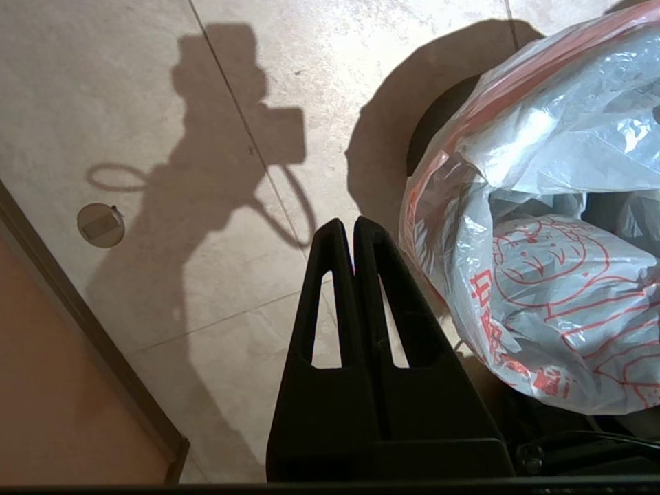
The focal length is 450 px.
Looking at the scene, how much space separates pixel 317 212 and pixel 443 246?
0.292 m

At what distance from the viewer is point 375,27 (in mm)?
489

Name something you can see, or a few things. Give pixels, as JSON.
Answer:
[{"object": "black bin", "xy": [437, 113]}]

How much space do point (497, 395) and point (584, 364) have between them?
351 mm

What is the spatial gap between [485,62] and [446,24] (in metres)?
0.061

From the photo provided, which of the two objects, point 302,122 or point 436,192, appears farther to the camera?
point 302,122

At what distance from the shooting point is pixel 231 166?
536 millimetres

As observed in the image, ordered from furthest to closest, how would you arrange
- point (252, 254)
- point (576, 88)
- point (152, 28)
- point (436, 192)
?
1. point (252, 254)
2. point (152, 28)
3. point (436, 192)
4. point (576, 88)

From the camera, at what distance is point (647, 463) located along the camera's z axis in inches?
18.37

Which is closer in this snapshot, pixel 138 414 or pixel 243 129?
pixel 243 129

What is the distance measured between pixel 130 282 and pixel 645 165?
566mm

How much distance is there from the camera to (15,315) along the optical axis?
0.486 meters

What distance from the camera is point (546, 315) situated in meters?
0.348

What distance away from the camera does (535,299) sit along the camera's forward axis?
13.97 inches

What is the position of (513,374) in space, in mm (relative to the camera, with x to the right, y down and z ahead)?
(122, 85, 303)

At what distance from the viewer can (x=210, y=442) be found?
2.282 feet

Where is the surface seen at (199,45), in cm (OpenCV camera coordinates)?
(-14.5, -22.2, 48.6)

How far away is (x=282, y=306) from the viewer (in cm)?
61.0
